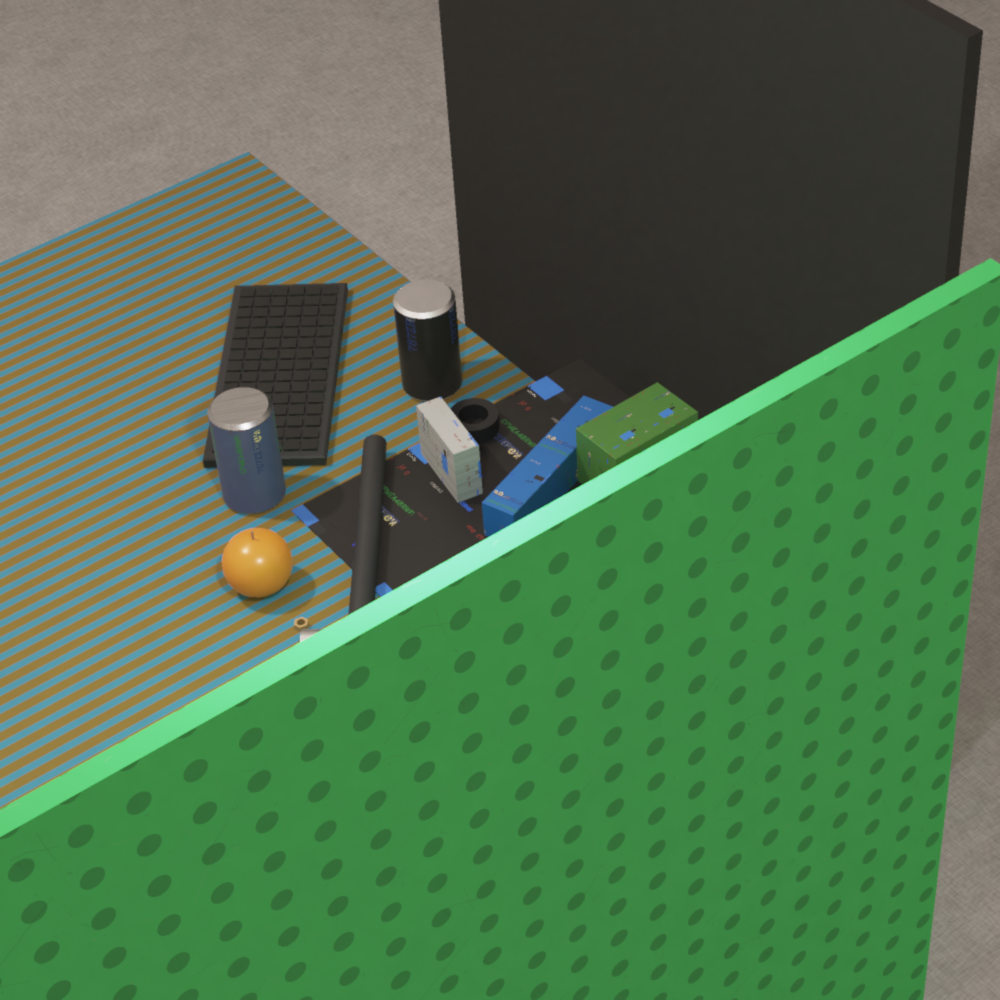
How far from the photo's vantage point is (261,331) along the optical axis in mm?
2594

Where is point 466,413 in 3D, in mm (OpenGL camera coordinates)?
(-36, 92, -2482)

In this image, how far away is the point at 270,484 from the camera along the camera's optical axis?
237.6 centimetres

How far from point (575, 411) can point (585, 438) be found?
0.241ft

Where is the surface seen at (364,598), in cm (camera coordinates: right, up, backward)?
(-13.2, -9.6, -226.3)

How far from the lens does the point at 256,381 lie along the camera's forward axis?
253.2 cm

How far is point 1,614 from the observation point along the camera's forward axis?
2.309m

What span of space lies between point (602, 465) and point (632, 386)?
67.0cm

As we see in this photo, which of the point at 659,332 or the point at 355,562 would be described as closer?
the point at 355,562

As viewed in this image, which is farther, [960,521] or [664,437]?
[664,437]

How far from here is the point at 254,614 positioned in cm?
229.0

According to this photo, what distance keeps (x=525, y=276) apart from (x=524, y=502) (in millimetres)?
845

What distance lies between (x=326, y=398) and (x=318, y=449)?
0.273 feet

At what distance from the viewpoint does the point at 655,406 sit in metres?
2.374

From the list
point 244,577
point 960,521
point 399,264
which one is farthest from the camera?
point 399,264

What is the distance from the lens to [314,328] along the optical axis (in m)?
2.593

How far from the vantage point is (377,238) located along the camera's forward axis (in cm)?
396.5
